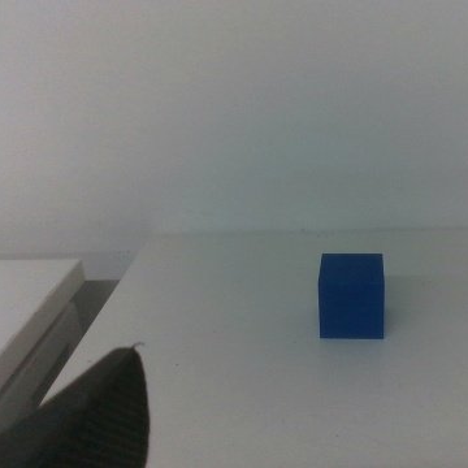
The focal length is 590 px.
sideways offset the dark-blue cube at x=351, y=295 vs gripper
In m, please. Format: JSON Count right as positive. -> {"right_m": 0.030}
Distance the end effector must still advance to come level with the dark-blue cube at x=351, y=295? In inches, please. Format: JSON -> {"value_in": 11.4}
